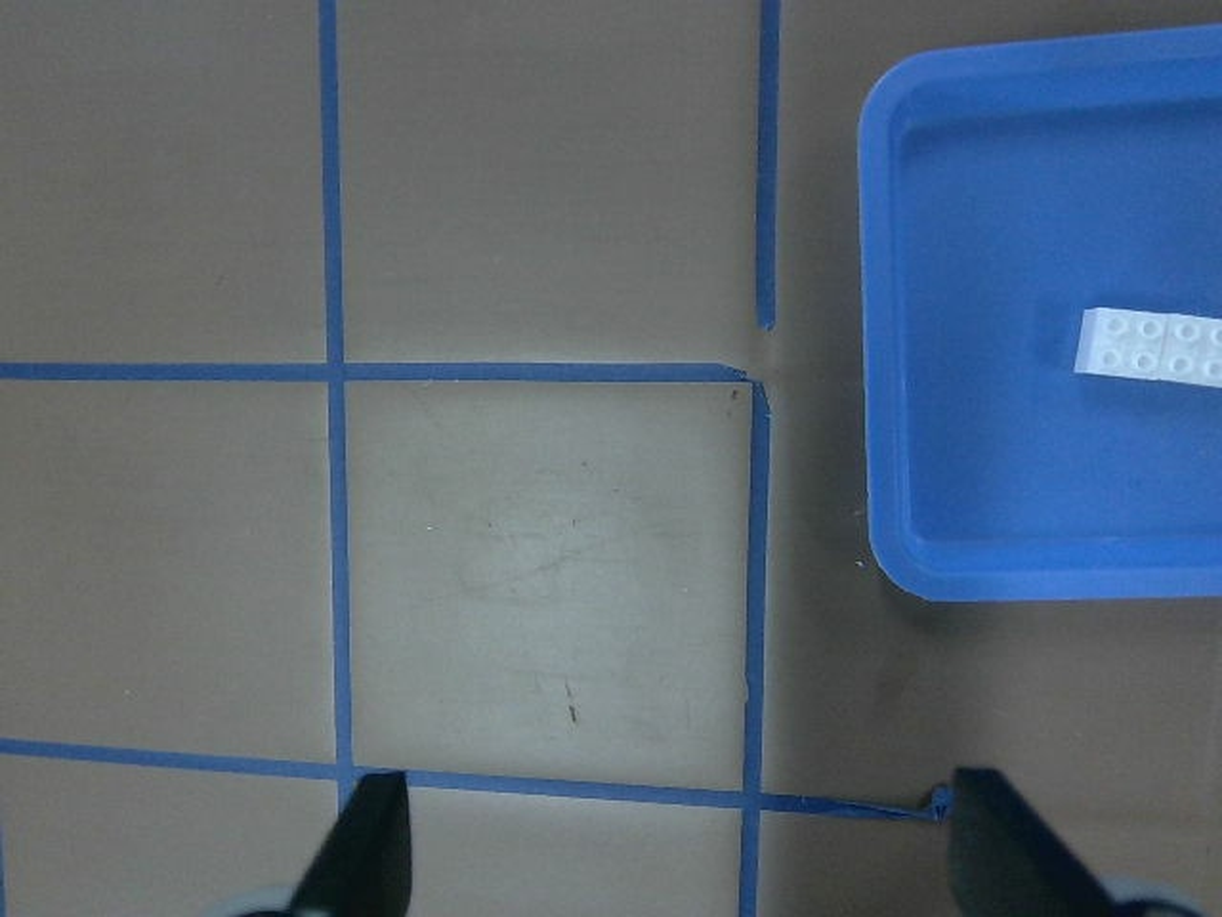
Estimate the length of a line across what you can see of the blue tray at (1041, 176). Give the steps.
Real span ≈ 26.2 cm
Edge pixels: (1040, 42), (1040, 597)
Span in pixels = 597 − 42 = 555 px
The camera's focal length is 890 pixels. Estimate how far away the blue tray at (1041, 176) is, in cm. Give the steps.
Depth = focal length × real span ÷ span in pixels = 890 × 26.2 ÷ 555 = 42.0 cm
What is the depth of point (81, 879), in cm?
56.4
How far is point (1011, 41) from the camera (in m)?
0.442
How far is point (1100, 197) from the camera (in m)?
0.442
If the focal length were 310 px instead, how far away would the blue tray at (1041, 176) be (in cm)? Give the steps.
Depth = focal length × real span ÷ span in pixels = 310 × 26.2 ÷ 555 = 14.6 cm
